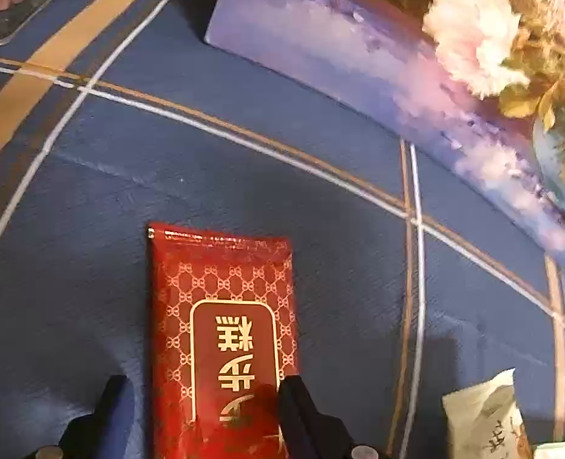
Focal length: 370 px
[request] Depth of the point at (224, 187) minus depth of the point at (21, 197), in cm?
[reply] 4.3
[request] Depth-wise, the point at (116, 413) or the point at (105, 158): which comes first?
[reply] point at (116, 413)
[request] Which one is deeper in the image, the point at (452, 175) or the point at (273, 382)?
[reply] point at (452, 175)
